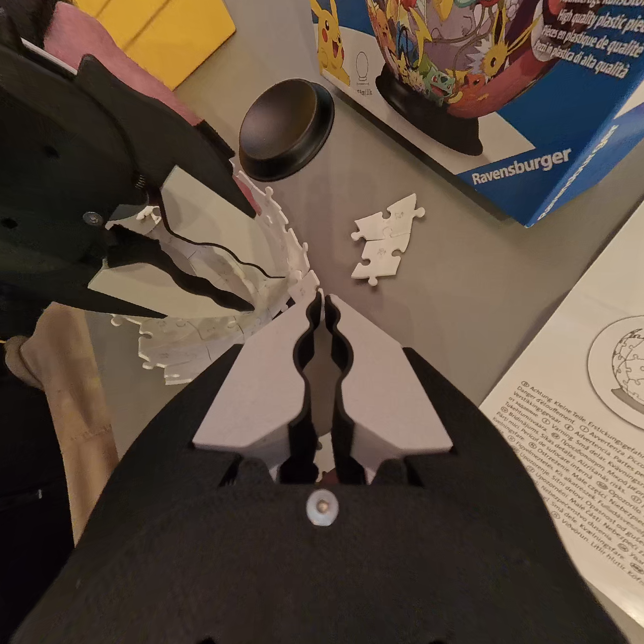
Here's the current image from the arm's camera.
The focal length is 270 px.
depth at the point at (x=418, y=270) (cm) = 16.1
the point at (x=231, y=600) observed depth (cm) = 3.9
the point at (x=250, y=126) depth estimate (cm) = 22.7
